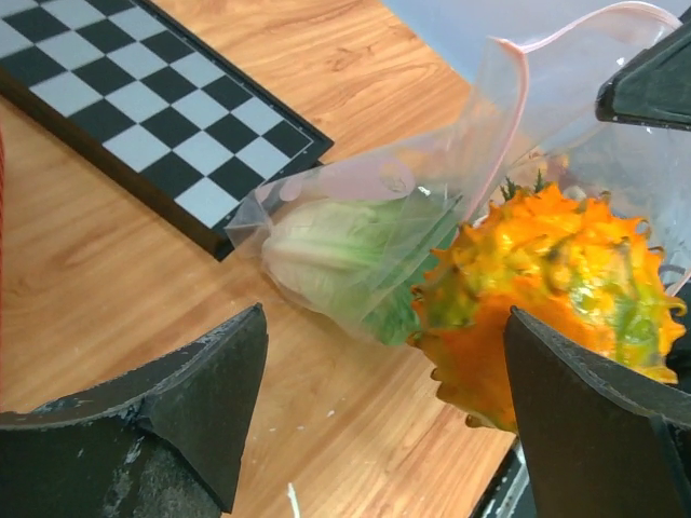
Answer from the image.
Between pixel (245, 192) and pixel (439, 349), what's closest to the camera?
pixel (439, 349)
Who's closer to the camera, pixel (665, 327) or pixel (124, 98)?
pixel (665, 327)
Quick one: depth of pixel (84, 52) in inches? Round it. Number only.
17
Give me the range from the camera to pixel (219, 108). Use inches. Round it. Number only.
17
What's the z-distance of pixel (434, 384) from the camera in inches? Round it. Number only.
16
